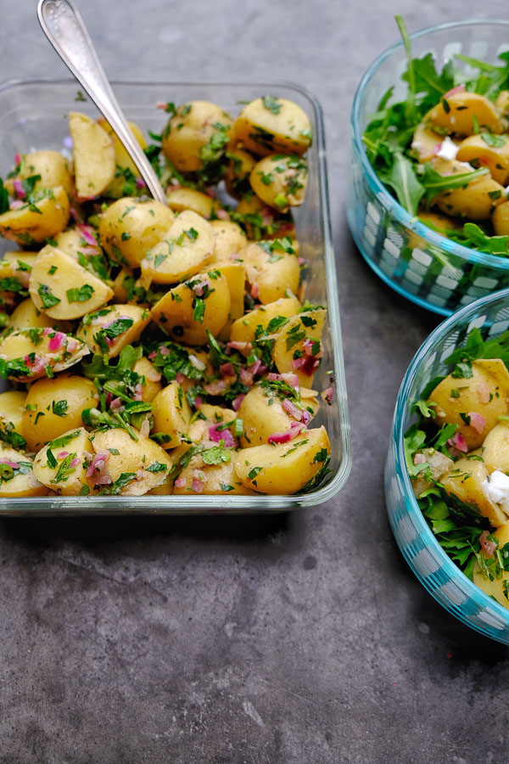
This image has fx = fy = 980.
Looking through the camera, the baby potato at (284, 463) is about 447 mm away.
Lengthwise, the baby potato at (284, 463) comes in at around 44 mm.
